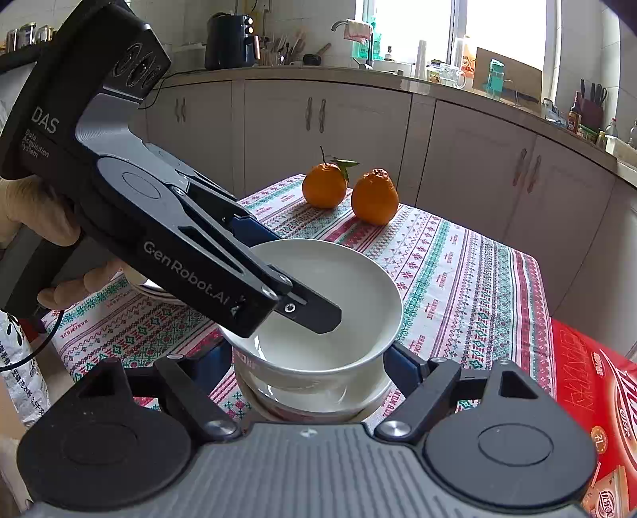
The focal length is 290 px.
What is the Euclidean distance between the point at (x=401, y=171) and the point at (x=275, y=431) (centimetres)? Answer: ~112.8 cm
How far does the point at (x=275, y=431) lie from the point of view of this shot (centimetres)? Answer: ~5.5 cm
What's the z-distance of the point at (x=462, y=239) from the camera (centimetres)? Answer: ~49.0 cm
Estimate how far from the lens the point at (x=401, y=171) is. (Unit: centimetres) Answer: ~103.9 cm
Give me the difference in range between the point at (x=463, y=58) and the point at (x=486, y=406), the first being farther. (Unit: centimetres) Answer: ~93.6 cm
